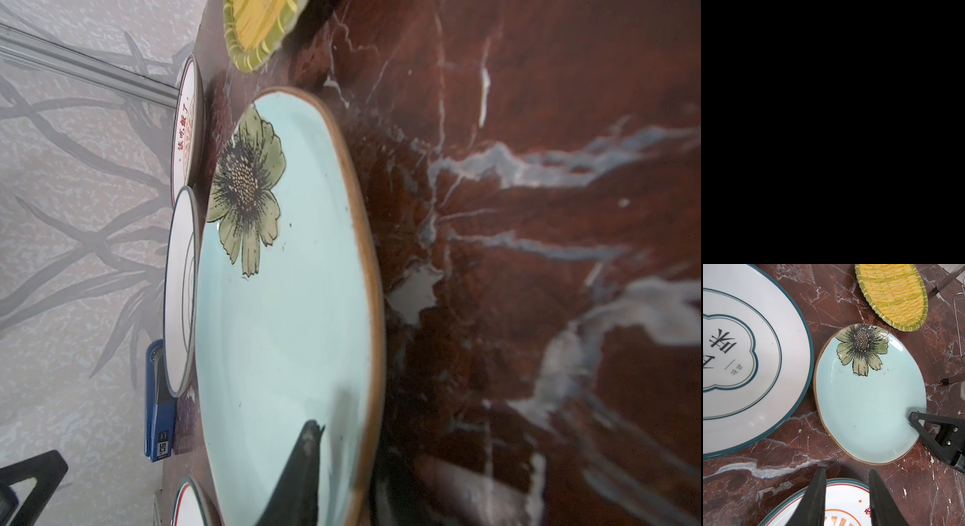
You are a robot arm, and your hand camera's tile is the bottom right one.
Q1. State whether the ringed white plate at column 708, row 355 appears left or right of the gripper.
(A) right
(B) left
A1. (B)

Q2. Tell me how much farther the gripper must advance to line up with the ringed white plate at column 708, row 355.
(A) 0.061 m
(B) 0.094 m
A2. (B)

